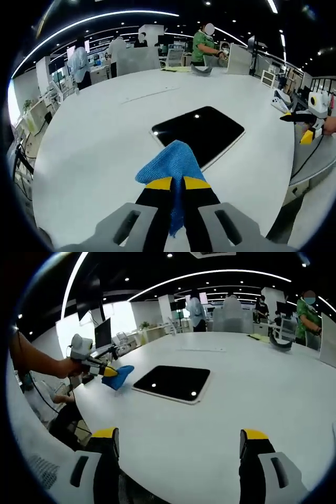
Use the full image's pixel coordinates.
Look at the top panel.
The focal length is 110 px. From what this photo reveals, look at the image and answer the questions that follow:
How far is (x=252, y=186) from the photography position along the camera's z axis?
6.24 inches

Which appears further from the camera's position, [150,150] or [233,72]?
[233,72]

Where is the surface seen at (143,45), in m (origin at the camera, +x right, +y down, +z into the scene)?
(-1.160, -3.071, 3.148)

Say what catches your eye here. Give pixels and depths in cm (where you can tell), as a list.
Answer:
- mirror (201, 131)
- white table (89, 157): 20.3 cm
- blue cleaning cloth (169, 164): 12.3 cm

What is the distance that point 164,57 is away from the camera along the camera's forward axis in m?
2.525

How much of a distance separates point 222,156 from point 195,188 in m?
0.162

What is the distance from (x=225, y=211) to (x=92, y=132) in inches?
13.97

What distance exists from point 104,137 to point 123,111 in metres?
0.128

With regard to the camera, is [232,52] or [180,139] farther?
[232,52]

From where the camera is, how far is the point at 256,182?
6.44 inches

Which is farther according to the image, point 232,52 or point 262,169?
point 232,52

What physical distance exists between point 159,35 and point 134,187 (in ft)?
14.818

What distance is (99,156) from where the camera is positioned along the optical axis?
0.684 ft

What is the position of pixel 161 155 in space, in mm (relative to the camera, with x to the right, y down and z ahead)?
(-16, 32, 133)

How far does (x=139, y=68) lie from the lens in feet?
3.127

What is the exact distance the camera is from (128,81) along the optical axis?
0.660 m

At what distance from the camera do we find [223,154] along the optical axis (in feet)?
0.744

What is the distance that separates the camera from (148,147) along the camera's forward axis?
238mm
